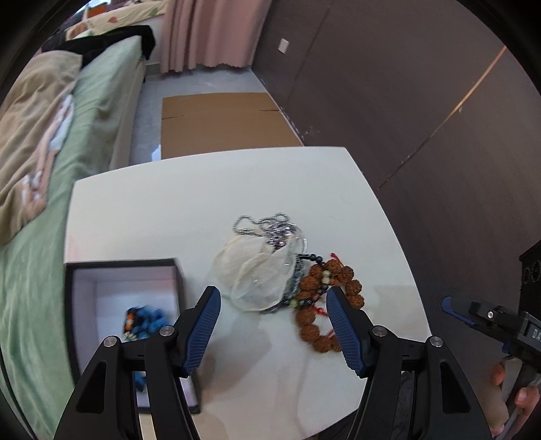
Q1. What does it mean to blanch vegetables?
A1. Boil briefly, then chill quickly

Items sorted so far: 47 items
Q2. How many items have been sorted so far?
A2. So far, 47 items have been sorted.

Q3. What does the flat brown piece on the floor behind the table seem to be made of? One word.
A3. Cardboard

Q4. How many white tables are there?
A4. Just one

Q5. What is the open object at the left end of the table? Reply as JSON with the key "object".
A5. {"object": "box"}

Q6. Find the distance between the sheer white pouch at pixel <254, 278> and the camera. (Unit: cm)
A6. 18.9 centimeters

